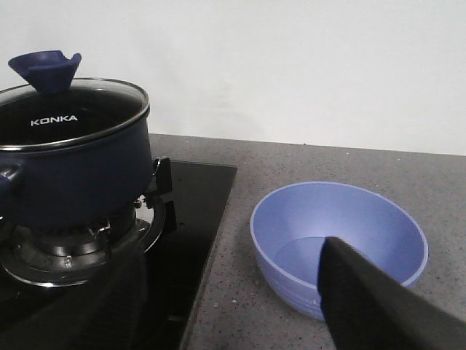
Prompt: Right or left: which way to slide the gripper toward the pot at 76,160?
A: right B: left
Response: B: left

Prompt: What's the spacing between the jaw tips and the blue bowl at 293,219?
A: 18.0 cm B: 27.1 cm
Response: B: 27.1 cm

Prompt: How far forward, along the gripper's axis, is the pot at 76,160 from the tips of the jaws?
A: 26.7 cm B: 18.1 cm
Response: B: 18.1 cm

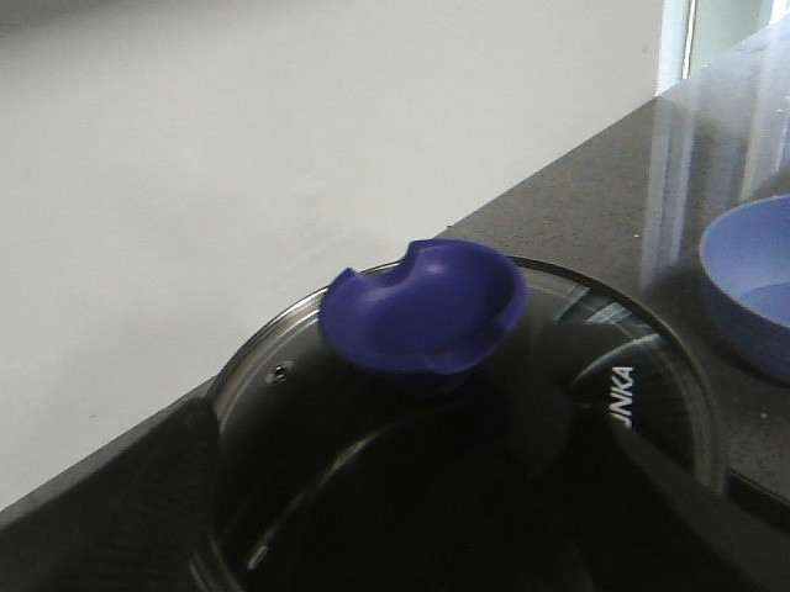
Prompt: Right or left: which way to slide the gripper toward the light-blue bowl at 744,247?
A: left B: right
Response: B: right

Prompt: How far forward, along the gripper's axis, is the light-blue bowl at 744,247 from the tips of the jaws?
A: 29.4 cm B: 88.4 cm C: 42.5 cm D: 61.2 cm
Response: A: 29.4 cm

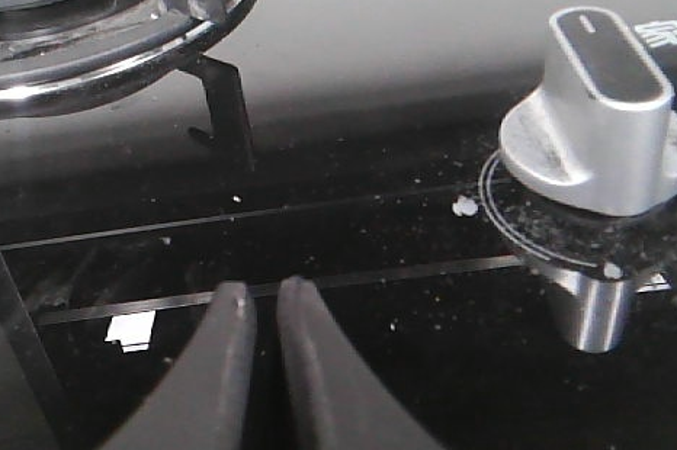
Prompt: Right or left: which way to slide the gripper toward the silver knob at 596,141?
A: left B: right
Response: B: right

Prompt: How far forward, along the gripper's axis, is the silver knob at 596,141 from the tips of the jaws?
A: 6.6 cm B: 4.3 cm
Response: B: 4.3 cm

